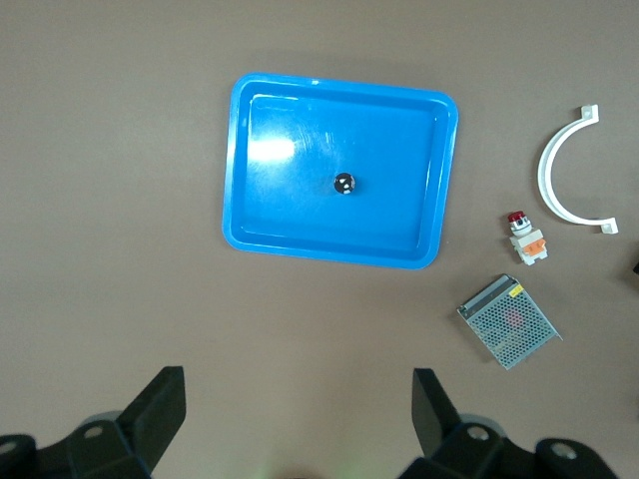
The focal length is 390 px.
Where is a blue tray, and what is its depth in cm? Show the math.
Location: (301, 132)
Opposite edges: (227, 158), (447, 183)
Span in the image = sqrt((447 - 227)^2 + (183 - 158)^2) = 221 px
True span: about 33.1 cm
Distance from the camera = focal length * true span / span in the image = 390 * 33.1 / 221 = 58.4 cm
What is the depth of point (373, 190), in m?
0.60
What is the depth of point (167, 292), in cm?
63.8
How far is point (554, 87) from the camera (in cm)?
57.5
